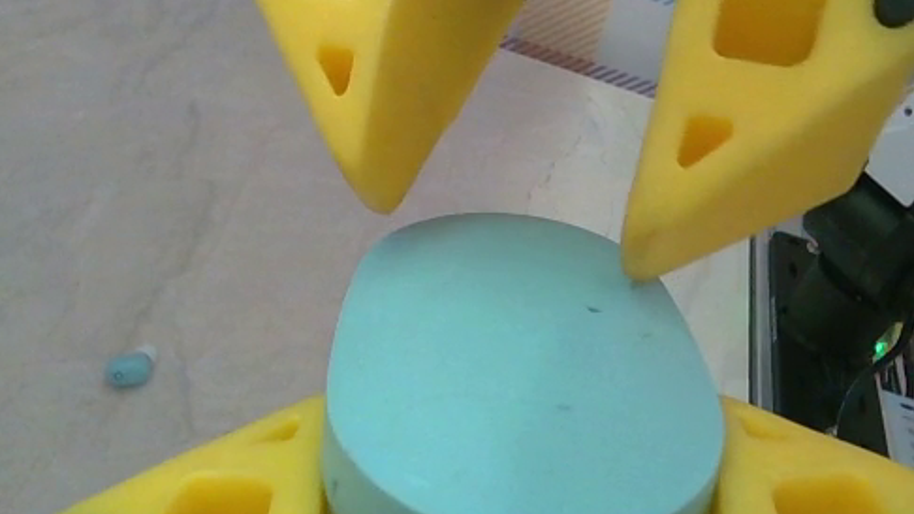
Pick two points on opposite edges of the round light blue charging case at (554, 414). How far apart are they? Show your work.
True size ≈ 3.7 cm
Opposite edges: (326, 414), (721, 414)
Size in pixels = 721 − 326 = 395 px
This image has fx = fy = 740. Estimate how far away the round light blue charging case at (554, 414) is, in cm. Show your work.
Distance from the camera = focal length × true size ÷ size in pixels = 740 × 3.7 ÷ 395 = 6.9 cm
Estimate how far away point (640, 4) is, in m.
0.755
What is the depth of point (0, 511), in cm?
33.2
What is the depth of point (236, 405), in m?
0.396
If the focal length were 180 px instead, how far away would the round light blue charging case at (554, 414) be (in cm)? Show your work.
Distance from the camera = focal length × true size ÷ size in pixels = 180 × 3.7 ÷ 395 = 1.7 cm
